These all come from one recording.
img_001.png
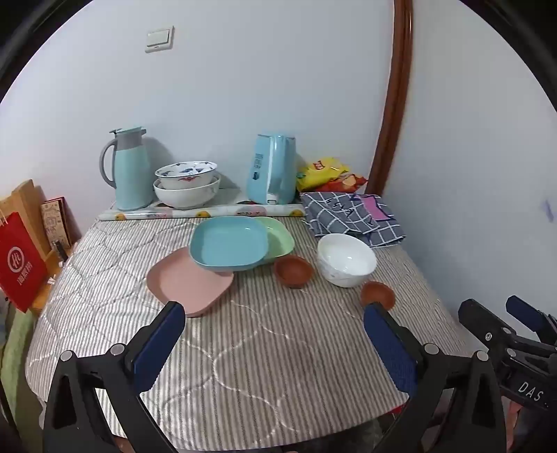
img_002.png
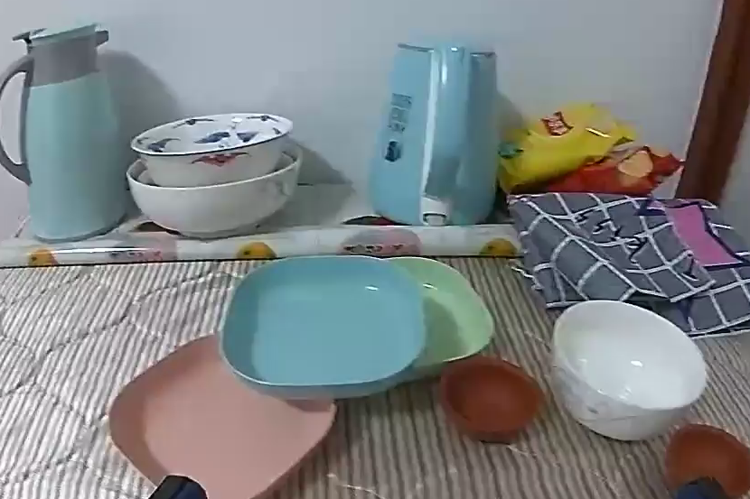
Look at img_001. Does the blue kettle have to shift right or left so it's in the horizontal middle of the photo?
right
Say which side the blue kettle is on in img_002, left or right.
left
